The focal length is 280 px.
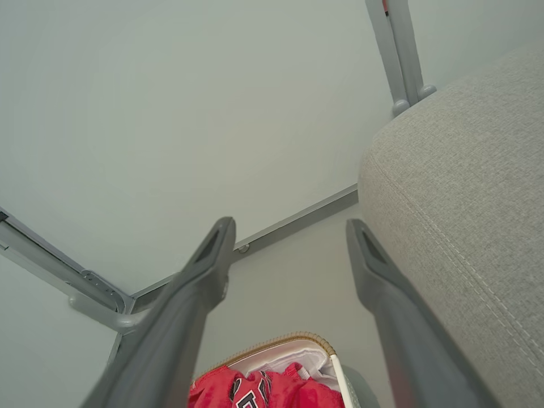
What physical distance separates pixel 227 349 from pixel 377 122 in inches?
25.59

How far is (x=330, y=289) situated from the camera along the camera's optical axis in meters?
0.638

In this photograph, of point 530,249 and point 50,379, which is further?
point 50,379

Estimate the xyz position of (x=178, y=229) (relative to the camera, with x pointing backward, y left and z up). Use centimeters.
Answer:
(-77.2, 25.8, -7.2)

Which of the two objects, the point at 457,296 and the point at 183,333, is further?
the point at 457,296

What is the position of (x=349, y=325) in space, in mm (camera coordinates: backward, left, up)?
(-553, -157, -246)

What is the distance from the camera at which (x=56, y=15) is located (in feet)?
1.558

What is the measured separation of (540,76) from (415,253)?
225mm

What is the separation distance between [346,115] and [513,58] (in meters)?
0.341

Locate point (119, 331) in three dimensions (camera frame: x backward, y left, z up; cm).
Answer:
(-77.1, 42.4, -35.6)

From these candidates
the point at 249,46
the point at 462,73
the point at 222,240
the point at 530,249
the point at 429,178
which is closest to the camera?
the point at 222,240

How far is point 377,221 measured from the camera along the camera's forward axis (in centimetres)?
35.1

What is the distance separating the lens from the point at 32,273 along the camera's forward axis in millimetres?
645

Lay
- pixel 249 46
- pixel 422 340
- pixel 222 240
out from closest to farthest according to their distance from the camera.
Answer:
pixel 422 340 → pixel 222 240 → pixel 249 46

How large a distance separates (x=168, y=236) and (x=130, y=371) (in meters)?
0.770

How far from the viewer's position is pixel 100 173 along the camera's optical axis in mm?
656

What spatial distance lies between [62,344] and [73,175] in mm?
391

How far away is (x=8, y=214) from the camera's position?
687 mm

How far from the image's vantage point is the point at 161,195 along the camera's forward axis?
2.316ft

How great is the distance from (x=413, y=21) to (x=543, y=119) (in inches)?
17.07

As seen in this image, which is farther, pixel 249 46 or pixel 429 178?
pixel 249 46

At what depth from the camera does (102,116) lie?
585 mm

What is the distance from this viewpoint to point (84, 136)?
605 mm
